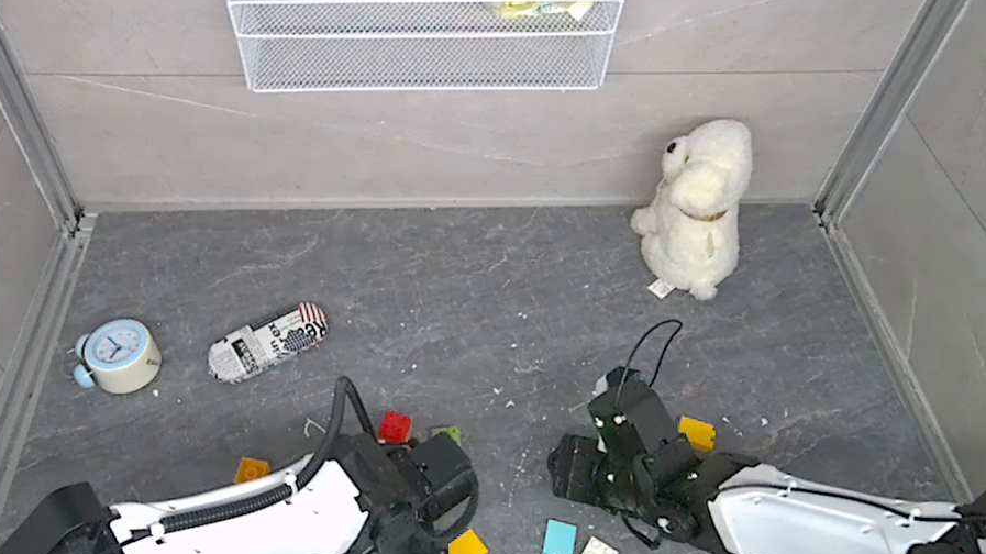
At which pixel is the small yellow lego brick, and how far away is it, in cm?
(700, 434), 97.8 cm
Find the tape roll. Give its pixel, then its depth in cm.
(121, 357), 101.0 cm
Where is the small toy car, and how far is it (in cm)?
(248, 351), 102.6 cm
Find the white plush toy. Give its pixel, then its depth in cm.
(690, 230), 106.6 cm
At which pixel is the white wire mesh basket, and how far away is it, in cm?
(480, 15), 91.8 cm
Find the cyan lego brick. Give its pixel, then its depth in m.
(561, 538), 0.892 m
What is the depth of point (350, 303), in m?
1.119
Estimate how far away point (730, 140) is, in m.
1.021
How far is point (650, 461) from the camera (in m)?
0.707
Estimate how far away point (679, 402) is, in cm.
101.8
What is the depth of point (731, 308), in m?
1.112
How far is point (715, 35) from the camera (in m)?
1.044
